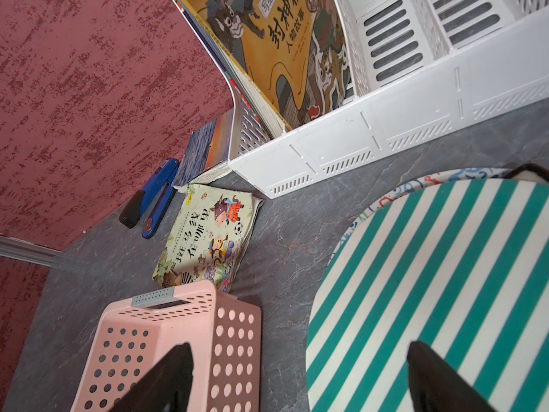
range to the striped plate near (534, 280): 180mm
gripper lateral delta to the striped plate: 154mm to the right
